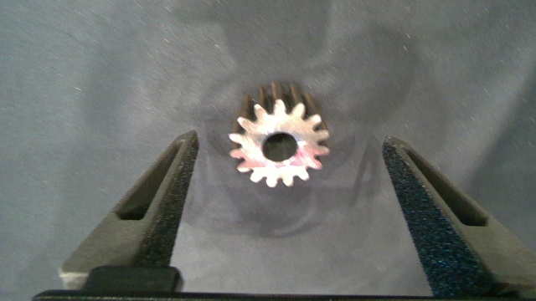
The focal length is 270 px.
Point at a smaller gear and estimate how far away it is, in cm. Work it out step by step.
Location: (280, 139)
Edge pixels: (250, 179), (311, 103)
Size in pixels = sqrt((311 - 250)**2 + (179 - 103)**2) = 97 px
Actual size ~ 4.3 cm
Depth = focal length * actual size / size in pixels = 270 * 4.3 / 97 = 12.0 cm
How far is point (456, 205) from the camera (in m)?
0.09
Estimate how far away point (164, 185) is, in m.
0.09
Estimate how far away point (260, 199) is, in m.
0.16
